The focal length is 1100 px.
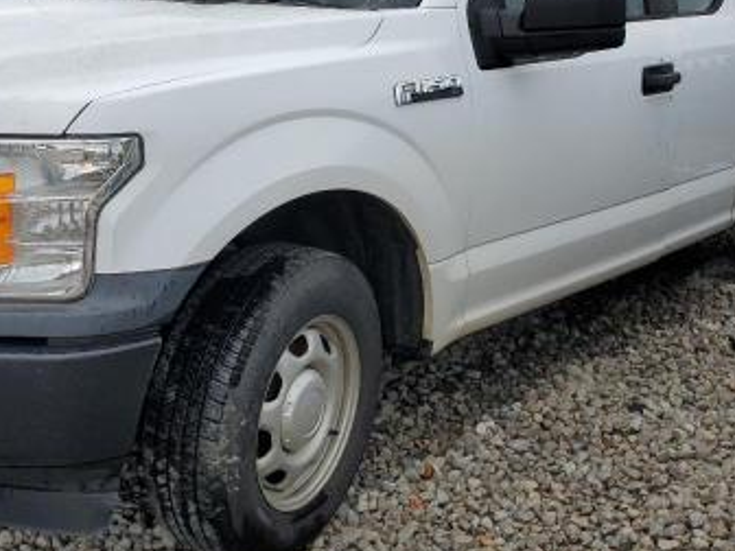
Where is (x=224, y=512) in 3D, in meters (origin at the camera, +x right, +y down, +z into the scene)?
(-0.31, 0.52, 2.45)

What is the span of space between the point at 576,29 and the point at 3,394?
1696mm

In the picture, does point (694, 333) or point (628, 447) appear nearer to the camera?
point (628, 447)

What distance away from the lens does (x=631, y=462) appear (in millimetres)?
3335

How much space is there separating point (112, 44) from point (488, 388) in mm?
1937

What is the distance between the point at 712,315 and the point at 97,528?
3057 millimetres

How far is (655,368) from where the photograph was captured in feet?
13.2

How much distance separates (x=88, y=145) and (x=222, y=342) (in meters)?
0.54

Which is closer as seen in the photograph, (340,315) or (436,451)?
(340,315)

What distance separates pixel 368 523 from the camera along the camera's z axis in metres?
2.96

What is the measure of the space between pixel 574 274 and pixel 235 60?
152 centimetres

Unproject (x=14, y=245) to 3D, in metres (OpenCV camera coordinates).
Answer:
(-0.68, -0.06, 2.09)

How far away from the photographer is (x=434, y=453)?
3.32 meters

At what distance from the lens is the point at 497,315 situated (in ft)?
10.6

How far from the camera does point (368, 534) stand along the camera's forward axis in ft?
9.56

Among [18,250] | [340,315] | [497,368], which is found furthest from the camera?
[497,368]

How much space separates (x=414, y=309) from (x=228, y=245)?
0.66m

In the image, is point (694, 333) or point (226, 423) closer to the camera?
point (226, 423)

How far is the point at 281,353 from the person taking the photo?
246 centimetres

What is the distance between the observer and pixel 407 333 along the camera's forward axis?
2990 millimetres

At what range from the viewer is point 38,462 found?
2.18 metres

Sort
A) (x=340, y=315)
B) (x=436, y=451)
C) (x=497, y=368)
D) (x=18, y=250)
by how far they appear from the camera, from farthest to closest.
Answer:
(x=497, y=368)
(x=436, y=451)
(x=340, y=315)
(x=18, y=250)

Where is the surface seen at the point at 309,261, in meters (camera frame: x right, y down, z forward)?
(-0.13, -0.03, 2.54)
